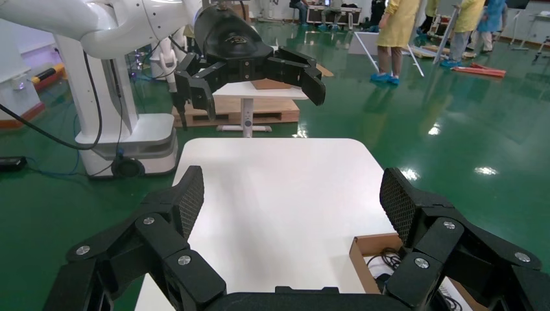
What's the z-distance of the surface at (17, 234) from the camera in cm? Tell me briefly. Close to 149 centimetres.
Which is nearer in depth, the surface at (89, 208) or the box at (360, 259)? Tell me briefly. Should be the box at (360, 259).
Distance from camera to the surface at (304, 161) minus distance to the surface at (243, 260): what is it in cm? Tell me briefly. Around 28 centimetres, I think.
